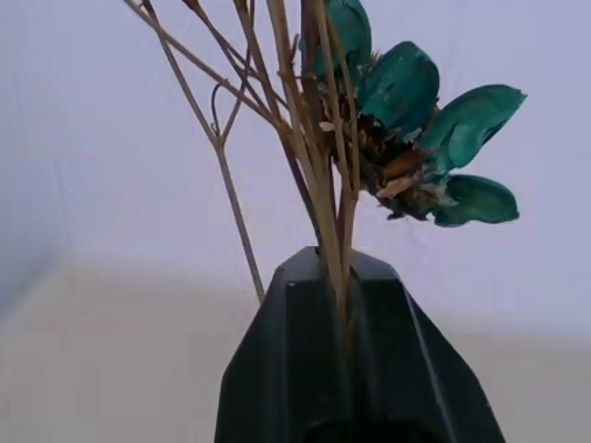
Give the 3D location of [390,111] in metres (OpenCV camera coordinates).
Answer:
(0.017, -0.019, 0.096)

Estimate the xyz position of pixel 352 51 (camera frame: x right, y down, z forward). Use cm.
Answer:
(1.0, -3.1, 9.8)

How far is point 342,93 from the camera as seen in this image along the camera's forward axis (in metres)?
0.097

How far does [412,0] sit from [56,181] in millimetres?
419

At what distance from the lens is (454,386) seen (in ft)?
0.224

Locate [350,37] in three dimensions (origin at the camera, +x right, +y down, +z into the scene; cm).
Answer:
(1.0, -3.3, 9.8)

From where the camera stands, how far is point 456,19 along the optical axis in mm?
474

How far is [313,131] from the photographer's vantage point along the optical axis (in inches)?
3.83

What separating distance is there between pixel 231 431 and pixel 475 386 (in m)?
0.031

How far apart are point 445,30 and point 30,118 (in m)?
0.432

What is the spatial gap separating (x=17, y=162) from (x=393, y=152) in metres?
0.602

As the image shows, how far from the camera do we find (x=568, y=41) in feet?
1.547

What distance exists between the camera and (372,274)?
8.8 centimetres

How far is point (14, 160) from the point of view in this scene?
59.5cm

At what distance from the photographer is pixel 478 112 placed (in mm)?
96

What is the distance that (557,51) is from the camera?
476 millimetres
